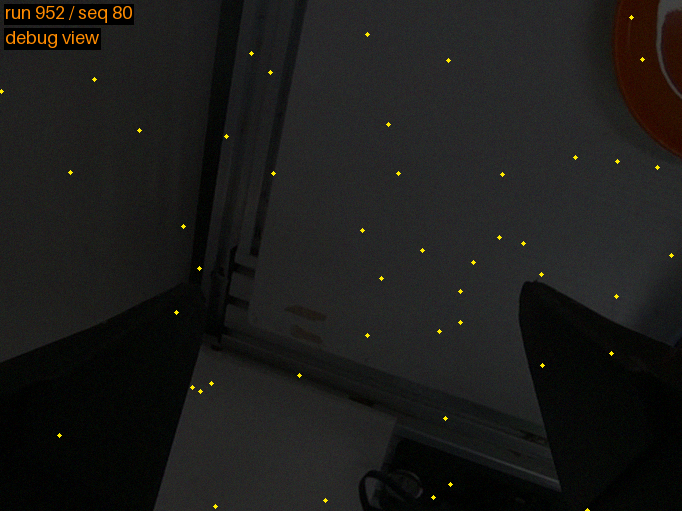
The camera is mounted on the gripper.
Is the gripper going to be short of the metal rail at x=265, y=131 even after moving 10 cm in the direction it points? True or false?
True.
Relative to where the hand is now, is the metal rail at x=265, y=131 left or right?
Left.
